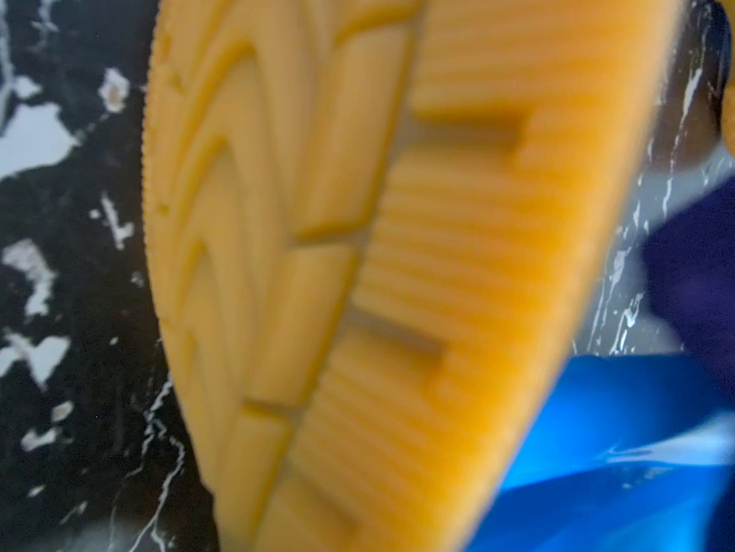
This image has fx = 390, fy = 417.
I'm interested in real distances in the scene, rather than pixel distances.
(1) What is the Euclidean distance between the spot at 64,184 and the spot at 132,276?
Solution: 2.4 cm
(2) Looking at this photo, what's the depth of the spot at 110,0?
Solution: 7.5 cm
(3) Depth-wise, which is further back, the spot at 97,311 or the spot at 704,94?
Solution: the spot at 704,94
